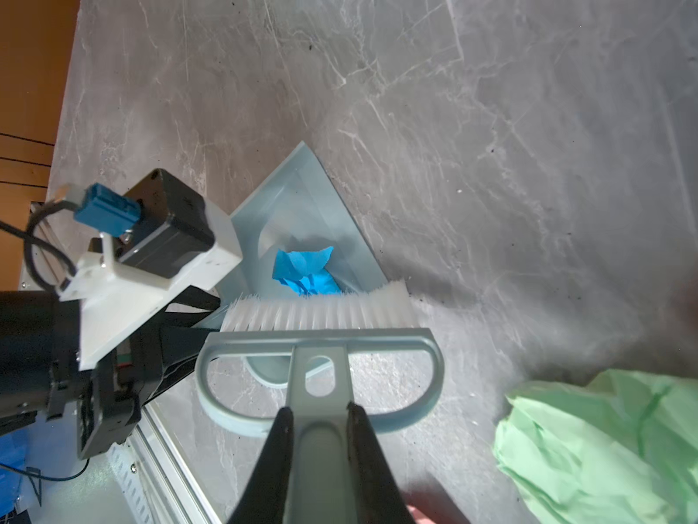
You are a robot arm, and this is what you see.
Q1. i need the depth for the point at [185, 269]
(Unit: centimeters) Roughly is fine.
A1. Approx. 13 centimeters.

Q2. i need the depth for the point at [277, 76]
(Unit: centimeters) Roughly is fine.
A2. Approx. 21 centimeters.

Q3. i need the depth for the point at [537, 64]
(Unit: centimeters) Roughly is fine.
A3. Approx. 15 centimeters.

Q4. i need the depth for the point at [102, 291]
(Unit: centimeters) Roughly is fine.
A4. Approx. 13 centimeters.

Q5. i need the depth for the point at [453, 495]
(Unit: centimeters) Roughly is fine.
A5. Approx. 17 centimeters.

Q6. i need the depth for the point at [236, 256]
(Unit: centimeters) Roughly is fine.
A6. Approx. 14 centimeters.

